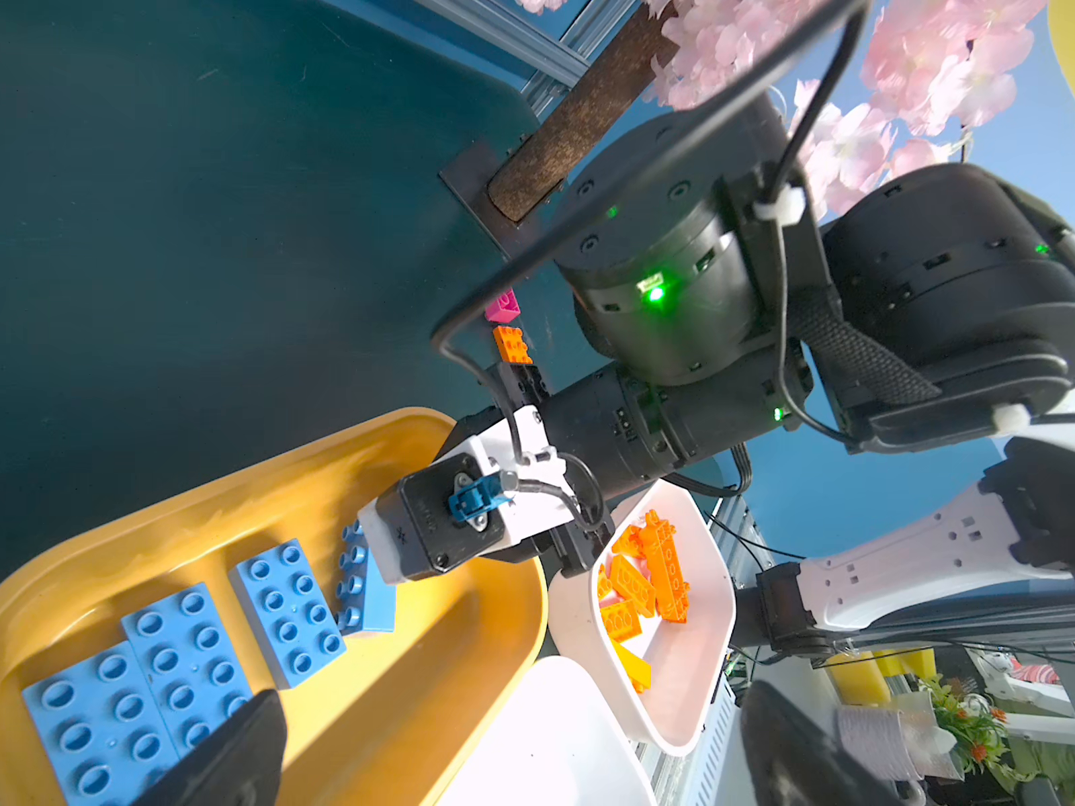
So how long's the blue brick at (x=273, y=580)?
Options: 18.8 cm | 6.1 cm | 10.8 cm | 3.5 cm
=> 6.1 cm
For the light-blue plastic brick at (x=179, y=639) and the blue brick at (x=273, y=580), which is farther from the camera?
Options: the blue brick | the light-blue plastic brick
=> the blue brick
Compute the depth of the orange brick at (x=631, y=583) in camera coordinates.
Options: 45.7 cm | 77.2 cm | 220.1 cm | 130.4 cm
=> 45.7 cm
